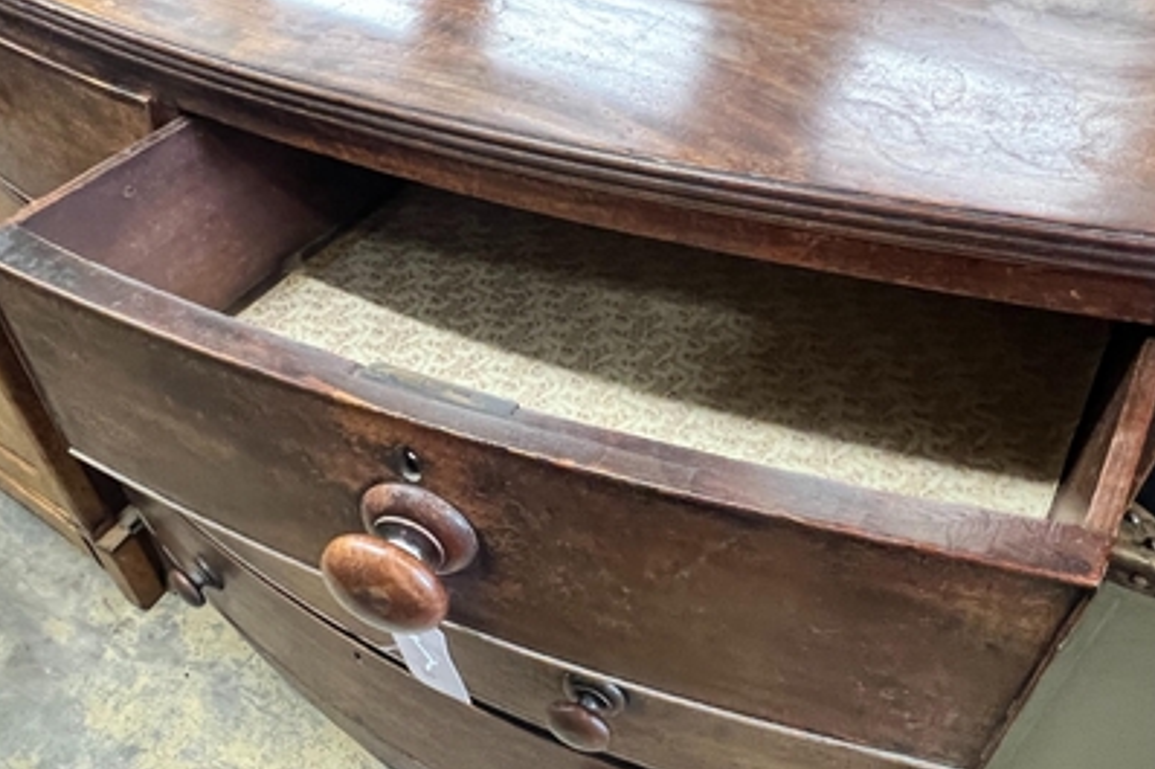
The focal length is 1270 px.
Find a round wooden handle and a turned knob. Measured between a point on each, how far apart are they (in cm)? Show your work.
Round wooden handle: at (384, 584), depth ≈ 47.9 cm
Turned knob: at (399, 558), depth ≈ 47.7 cm
Gap in the image plane ≈ 1.2 cm
Depth gap = 47.9 - 47.7 = 0.2 cm
Distance = √(gap in the image plane² + depth gap²) = √(1.2² + 0.2²) = 1.2 cm
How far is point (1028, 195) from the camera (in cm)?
43.8
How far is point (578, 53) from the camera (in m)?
0.527
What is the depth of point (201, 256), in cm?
62.3
